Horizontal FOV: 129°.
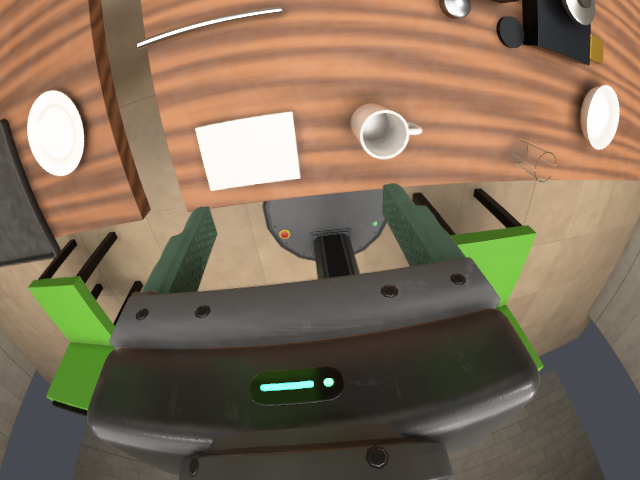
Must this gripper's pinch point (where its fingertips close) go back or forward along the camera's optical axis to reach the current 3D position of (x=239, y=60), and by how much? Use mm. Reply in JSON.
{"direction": "forward", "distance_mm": 241}

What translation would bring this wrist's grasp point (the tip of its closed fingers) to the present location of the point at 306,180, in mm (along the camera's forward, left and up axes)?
(385, 13, 98)

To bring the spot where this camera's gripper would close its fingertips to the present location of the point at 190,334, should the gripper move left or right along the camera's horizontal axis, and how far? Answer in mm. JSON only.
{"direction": "left", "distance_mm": 20}

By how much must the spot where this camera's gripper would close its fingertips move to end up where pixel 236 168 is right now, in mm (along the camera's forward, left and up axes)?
(344, 144, 116)

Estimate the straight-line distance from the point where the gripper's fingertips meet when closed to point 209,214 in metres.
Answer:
0.051

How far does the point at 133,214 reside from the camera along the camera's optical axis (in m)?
0.547

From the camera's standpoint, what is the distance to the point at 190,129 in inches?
18.23

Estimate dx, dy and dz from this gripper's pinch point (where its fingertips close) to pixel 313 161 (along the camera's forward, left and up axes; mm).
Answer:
(363, -1, 131)

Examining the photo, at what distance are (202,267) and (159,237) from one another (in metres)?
1.594

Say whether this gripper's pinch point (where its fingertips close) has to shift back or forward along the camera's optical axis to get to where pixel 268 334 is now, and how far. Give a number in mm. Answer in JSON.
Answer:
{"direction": "back", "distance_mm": 98}

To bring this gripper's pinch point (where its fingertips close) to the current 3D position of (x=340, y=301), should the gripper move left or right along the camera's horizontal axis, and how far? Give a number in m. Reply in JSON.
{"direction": "right", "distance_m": 0.019}

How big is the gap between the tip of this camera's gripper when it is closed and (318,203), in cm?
100.7

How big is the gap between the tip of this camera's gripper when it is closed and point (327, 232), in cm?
107.7

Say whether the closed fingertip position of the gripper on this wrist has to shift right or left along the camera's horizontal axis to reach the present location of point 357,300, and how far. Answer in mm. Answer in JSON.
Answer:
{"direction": "right", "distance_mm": 23}

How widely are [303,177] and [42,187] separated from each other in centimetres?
67.7

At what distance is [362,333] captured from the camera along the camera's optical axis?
6.5 centimetres

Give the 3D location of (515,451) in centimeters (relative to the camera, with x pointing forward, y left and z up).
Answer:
(279.8, -305.4, -330.4)

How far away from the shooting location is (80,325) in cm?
116.1

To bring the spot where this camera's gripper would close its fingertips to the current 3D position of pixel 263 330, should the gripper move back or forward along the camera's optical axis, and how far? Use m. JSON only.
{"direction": "back", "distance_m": 0.097}

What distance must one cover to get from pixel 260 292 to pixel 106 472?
6.054 meters
